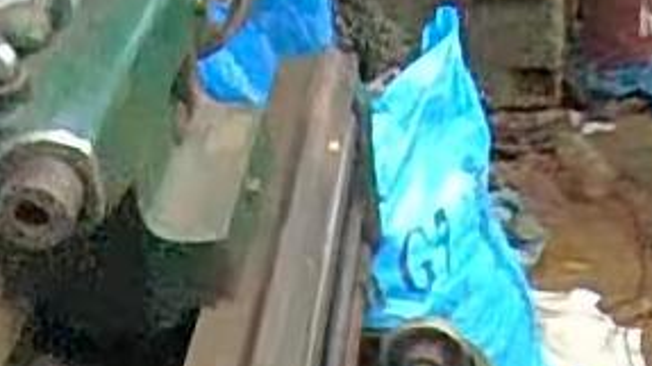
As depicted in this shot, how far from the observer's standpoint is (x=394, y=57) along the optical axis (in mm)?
2673

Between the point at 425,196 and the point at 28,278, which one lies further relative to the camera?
the point at 425,196

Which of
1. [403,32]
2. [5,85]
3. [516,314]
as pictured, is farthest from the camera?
[403,32]

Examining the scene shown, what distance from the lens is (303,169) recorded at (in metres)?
1.196

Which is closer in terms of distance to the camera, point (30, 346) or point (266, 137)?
point (30, 346)

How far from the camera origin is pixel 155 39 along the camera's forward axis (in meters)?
1.011

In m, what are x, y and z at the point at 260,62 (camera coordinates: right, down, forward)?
(-0.108, -0.196, 2.075)

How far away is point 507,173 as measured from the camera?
269.3cm

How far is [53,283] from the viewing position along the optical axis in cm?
99.6

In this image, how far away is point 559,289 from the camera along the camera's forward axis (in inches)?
103.41

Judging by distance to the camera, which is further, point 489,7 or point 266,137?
point 489,7

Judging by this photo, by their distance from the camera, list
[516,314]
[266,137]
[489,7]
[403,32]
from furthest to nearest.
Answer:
[489,7], [403,32], [516,314], [266,137]

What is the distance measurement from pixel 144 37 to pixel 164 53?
41mm

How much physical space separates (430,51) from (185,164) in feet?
2.179

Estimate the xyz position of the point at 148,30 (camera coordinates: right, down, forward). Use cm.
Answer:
(-13.8, -11.9, 99.2)

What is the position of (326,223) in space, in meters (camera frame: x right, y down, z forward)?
(0.000, 0.039, 1.214)

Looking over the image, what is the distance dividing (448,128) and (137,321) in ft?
2.803

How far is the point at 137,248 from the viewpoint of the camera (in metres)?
0.992

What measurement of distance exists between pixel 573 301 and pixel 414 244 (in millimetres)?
836

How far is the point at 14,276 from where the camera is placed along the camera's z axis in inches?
39.12

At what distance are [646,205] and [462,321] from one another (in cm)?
108.3

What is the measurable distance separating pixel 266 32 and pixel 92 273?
109.3 centimetres

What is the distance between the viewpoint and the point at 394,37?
265.3 centimetres
